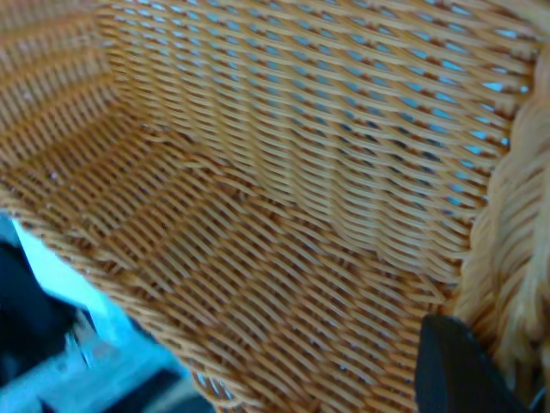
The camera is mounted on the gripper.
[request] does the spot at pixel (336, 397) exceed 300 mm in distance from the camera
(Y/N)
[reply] N
